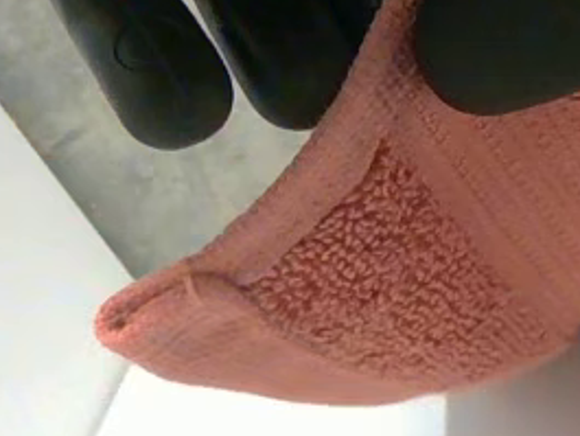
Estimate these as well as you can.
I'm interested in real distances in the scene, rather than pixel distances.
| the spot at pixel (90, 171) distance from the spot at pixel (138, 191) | 3.8 centimeters |
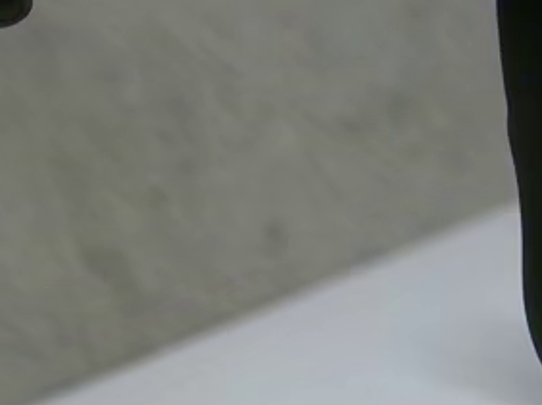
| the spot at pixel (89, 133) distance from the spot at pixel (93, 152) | 1.8 centimeters |
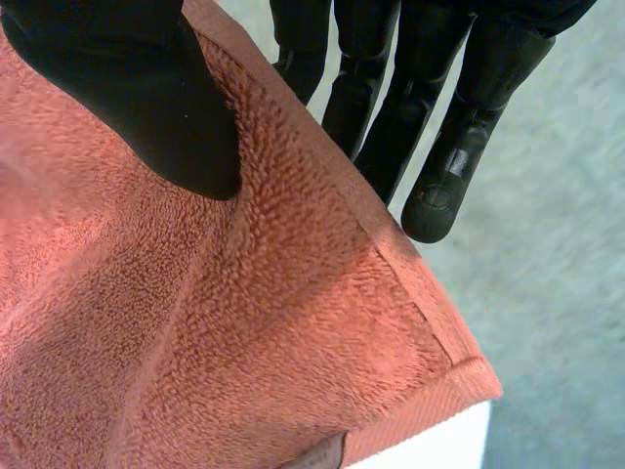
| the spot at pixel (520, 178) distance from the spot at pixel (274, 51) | 45.9 centimeters |
